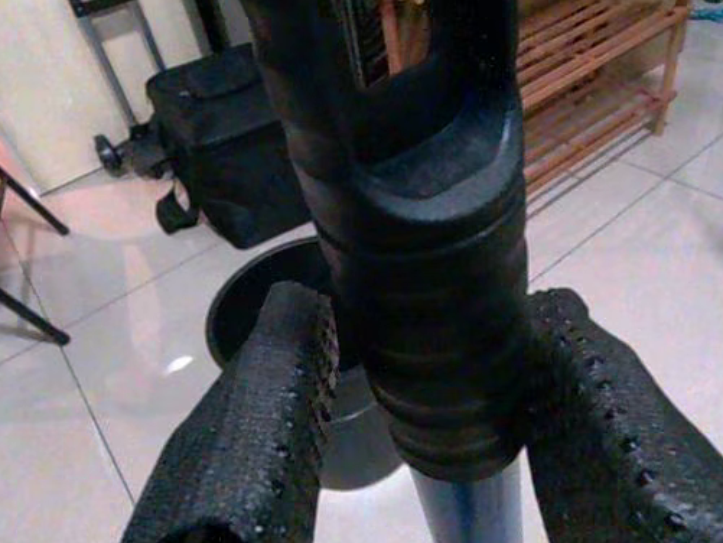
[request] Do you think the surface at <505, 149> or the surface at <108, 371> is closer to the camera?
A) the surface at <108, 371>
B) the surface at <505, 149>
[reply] B) the surface at <505, 149>
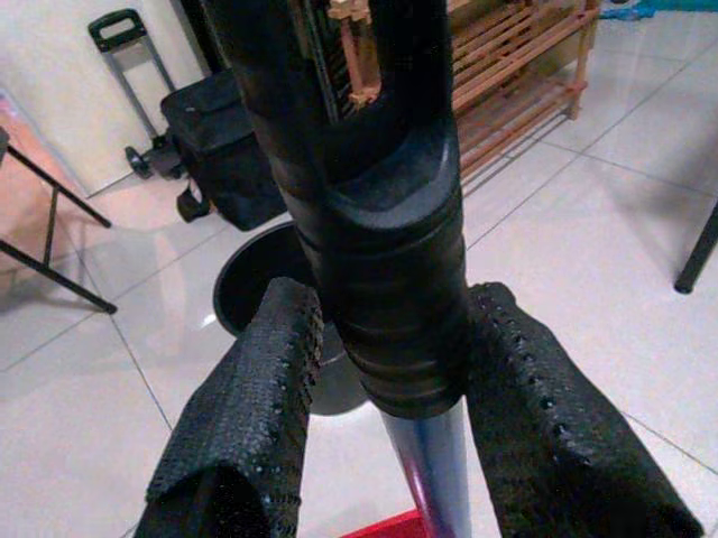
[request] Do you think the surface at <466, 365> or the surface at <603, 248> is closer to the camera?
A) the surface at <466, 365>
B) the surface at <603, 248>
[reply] A) the surface at <466, 365>
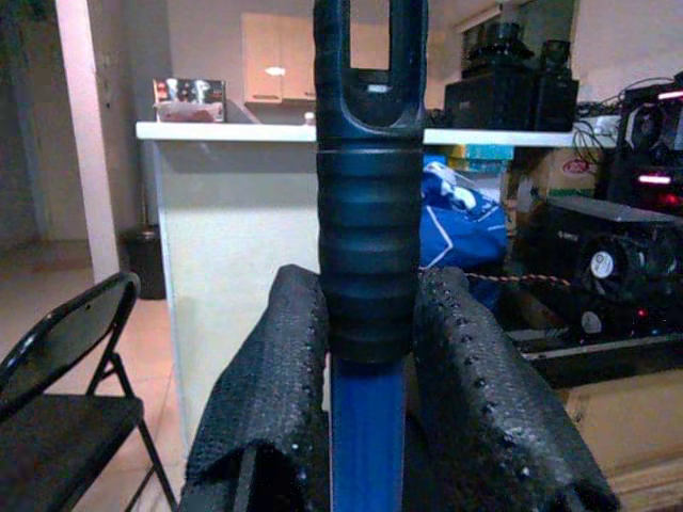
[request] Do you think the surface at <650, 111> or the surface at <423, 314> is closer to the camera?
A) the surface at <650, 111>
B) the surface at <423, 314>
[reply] B) the surface at <423, 314>
